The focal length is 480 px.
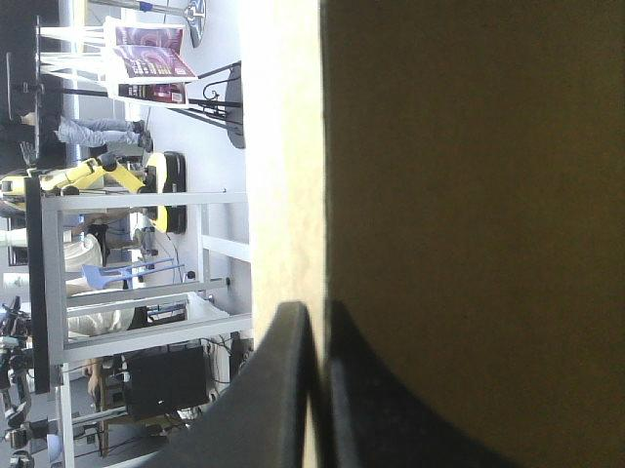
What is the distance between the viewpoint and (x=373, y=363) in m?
0.086

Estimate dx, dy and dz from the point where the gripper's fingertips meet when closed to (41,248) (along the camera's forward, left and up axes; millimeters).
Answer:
(1537, 908, -98)

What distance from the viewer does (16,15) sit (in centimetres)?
272.2

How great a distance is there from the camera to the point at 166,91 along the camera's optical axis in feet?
9.340

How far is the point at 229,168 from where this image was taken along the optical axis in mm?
3448

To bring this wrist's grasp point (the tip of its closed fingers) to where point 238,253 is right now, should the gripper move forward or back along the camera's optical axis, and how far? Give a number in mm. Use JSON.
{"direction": "forward", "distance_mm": 2876}

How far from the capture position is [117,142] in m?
5.043

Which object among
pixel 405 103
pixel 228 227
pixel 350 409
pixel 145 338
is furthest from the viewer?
pixel 228 227

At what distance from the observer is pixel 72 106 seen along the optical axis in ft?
15.846

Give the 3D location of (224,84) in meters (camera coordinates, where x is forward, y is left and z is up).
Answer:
(3.338, 0.581, 0.870)

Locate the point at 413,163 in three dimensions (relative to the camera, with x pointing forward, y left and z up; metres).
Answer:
(0.108, -0.023, 0.010)

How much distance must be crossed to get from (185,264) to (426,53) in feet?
13.420

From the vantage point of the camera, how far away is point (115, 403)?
3304 millimetres

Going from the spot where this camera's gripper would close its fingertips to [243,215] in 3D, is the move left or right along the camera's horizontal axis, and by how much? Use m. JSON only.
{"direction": "left", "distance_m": 0.422}

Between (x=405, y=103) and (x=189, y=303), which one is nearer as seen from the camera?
(x=405, y=103)

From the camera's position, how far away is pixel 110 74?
8.729ft

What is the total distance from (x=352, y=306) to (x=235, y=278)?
308.7cm

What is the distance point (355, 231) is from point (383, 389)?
0.036 metres

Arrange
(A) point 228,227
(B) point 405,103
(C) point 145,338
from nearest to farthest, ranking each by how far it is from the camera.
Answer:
1. (B) point 405,103
2. (C) point 145,338
3. (A) point 228,227

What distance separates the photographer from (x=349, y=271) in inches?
4.14

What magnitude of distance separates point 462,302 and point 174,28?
3.263m

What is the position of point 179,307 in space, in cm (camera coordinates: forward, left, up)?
(361.4, 96.4, -73.0)

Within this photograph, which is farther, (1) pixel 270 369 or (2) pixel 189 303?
(2) pixel 189 303

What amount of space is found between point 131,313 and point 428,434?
357.8cm

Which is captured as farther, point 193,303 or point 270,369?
point 193,303

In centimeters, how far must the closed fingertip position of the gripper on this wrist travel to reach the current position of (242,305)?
300.9

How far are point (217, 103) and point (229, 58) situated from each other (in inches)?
12.97
